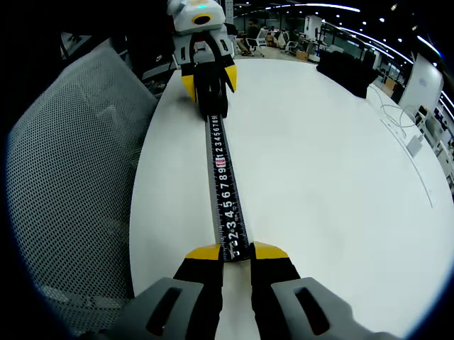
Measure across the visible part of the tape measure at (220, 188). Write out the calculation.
Actual span ≈ 2.5 cm
Opposite edges: (211, 190), (235, 185)
Span in pixels = √((235 - 211)² + (190 - 185)²) = 25 px
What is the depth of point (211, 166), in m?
0.17
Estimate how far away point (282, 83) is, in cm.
31.2
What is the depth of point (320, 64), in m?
0.41
